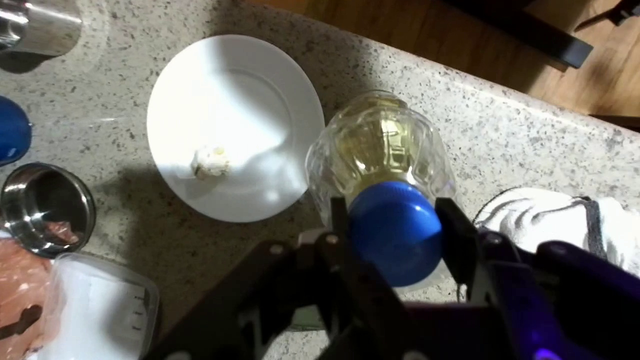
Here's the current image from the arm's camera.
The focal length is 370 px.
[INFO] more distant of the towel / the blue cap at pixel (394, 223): The towel
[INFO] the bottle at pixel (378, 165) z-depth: 19.6 cm
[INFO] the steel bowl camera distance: 50.8 cm
